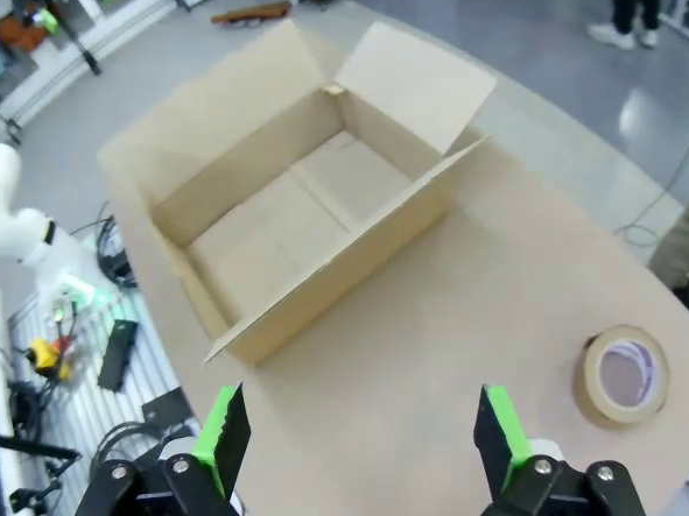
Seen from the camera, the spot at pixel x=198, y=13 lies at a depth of 3.166 meters.
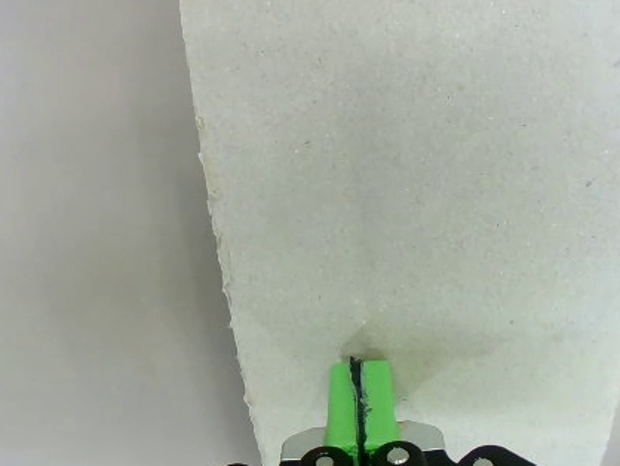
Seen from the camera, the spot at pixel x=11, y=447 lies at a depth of 0.304 meters.
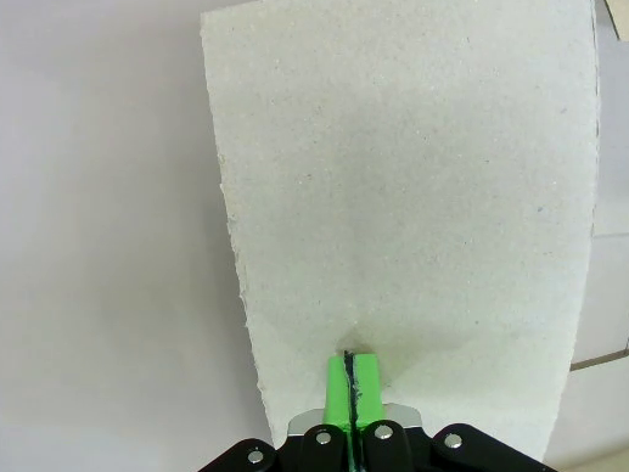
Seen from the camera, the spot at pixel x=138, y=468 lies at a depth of 0.311 meters.
